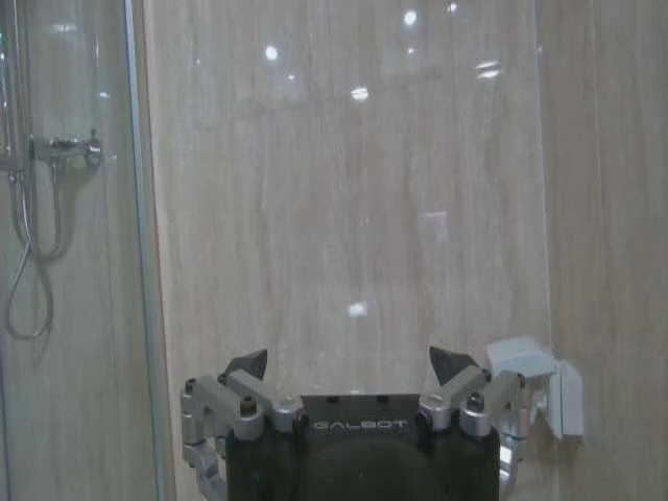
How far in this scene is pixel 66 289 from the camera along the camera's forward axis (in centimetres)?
112.4

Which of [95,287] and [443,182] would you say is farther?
[95,287]

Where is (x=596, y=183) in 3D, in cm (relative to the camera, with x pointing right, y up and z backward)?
(43.5, 8.4, -55.8)

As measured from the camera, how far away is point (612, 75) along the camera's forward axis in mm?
504

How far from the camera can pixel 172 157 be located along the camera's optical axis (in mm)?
1051

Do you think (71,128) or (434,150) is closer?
(434,150)

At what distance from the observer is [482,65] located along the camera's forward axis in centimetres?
81.1

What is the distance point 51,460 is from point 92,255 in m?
0.557

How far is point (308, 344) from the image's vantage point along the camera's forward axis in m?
0.932

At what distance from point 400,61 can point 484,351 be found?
581 mm

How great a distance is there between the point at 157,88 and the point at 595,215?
1.184 metres

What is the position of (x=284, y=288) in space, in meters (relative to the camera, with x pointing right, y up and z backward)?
(-0.142, -0.077, -0.943)

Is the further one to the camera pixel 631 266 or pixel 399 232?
pixel 399 232

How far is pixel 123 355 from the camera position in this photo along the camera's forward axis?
3.371 feet

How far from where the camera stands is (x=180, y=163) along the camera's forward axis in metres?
1.041

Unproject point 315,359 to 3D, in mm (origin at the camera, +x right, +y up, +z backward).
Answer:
(-54, -222, -928)

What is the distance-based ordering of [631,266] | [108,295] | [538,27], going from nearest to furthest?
[631,266] → [538,27] → [108,295]

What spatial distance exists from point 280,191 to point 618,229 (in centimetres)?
73.2

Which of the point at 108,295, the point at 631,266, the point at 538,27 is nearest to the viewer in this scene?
the point at 631,266

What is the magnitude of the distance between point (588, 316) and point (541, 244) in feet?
0.695

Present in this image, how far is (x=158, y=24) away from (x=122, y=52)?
0.457ft

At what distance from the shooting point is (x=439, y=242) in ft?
2.751

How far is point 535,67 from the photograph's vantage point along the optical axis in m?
0.783
